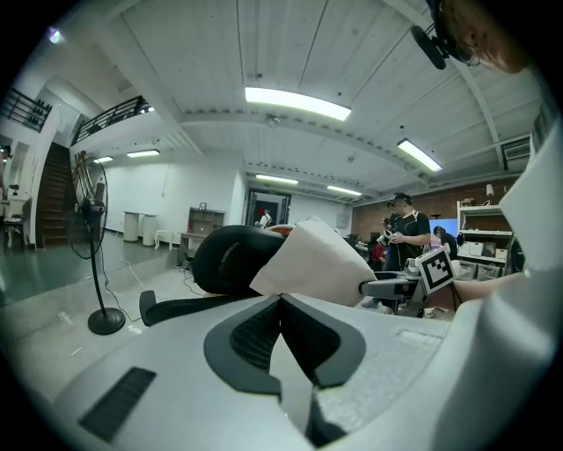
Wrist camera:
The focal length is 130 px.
The camera sees the surface at 352,192 at a depth of 4.1 m.
Along the camera's viewing axis, the surface at 231,139 is 2.6 m out.
As far as I can tell, the surface at 274,158 is 3.4 m from the camera.
